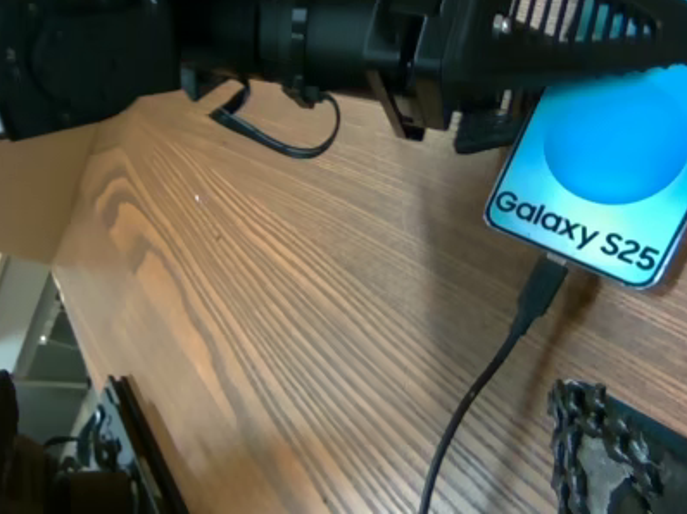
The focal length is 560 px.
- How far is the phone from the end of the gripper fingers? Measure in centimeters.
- 19.9 centimetres
